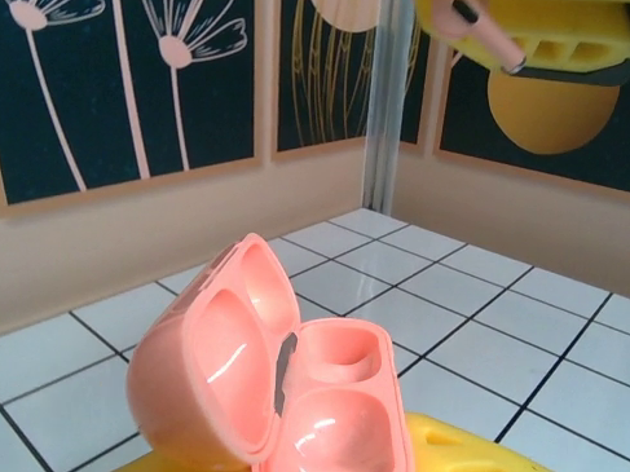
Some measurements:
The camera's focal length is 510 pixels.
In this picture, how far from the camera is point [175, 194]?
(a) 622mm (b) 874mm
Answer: a
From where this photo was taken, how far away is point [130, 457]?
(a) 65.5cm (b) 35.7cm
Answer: b
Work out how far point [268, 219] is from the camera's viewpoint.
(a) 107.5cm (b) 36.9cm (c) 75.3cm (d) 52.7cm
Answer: c
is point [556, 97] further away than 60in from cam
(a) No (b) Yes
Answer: a
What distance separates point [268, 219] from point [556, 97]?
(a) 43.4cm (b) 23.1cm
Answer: a
